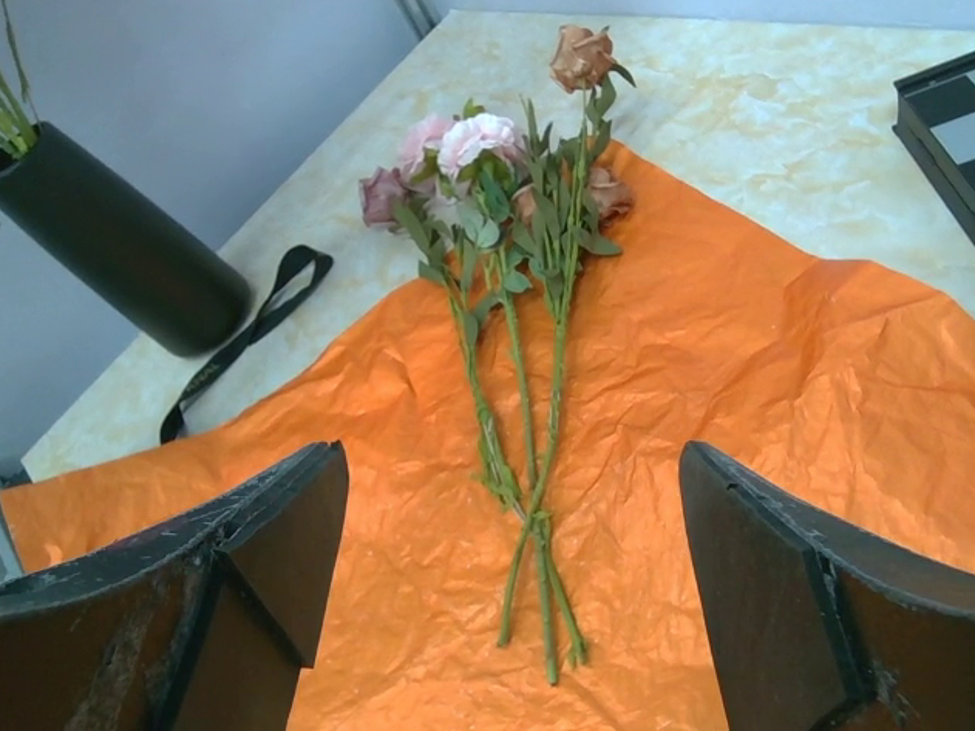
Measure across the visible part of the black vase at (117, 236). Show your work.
True size ≈ 8.6 cm
Edges: (81, 281), (148, 200)
Size in pixels = √((148 − 81)² + (281 − 200)²) = 105 px
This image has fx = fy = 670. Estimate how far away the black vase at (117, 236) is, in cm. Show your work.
Depth = focal length × true size ÷ size in pixels = 670 × 8.6 ÷ 105 = 54.9 cm
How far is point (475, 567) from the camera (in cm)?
39.6
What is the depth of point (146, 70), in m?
0.670
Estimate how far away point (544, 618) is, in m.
0.359
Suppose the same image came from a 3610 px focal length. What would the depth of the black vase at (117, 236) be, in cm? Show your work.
Depth = focal length × true size ÷ size in pixels = 3610 × 8.6 ÷ 105 = 295.7 cm
